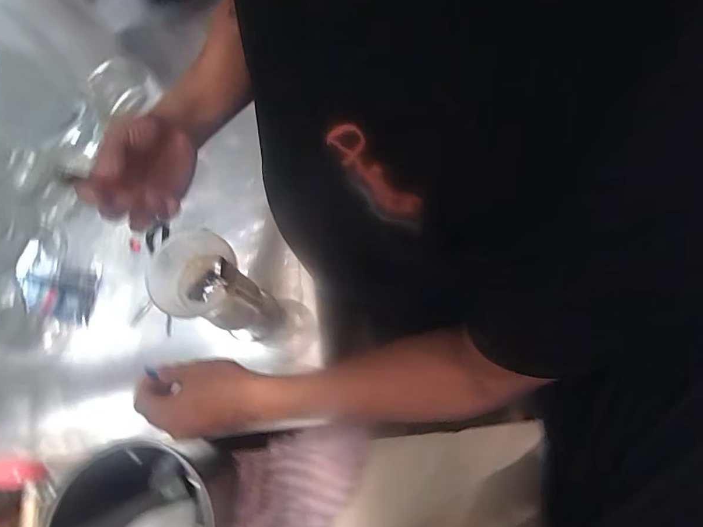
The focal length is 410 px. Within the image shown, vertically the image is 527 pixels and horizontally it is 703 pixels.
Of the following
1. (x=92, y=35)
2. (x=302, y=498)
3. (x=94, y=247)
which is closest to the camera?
(x=302, y=498)

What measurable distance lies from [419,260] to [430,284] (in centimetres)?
3.0

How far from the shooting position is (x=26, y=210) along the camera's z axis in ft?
1.917

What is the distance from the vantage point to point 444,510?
466 mm

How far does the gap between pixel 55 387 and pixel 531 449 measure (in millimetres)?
597

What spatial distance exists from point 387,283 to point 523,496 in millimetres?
280

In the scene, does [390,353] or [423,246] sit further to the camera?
[423,246]

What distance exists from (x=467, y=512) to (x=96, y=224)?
625 mm

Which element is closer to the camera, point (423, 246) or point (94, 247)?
point (423, 246)

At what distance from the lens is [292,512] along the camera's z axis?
1.486 ft

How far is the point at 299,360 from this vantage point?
1.691 ft

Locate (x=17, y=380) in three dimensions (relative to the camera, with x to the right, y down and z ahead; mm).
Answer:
(-448, 157, 539)

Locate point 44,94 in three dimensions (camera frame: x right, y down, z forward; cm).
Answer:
(-45.9, -25.2, 61.1)

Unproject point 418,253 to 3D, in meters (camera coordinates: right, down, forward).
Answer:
(0.077, -0.011, 0.473)

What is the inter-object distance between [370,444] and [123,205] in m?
0.378

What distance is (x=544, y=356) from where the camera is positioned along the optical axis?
15.13 inches

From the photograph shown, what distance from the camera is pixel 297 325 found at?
53.5 centimetres

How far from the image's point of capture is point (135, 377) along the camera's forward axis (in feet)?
1.757

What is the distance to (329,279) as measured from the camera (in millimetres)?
485

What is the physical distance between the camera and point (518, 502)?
44.8 cm

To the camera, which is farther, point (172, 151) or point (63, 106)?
point (63, 106)

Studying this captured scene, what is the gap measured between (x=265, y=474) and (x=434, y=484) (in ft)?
0.655

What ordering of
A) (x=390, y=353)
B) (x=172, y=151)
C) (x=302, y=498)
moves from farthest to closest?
(x=302, y=498)
(x=172, y=151)
(x=390, y=353)
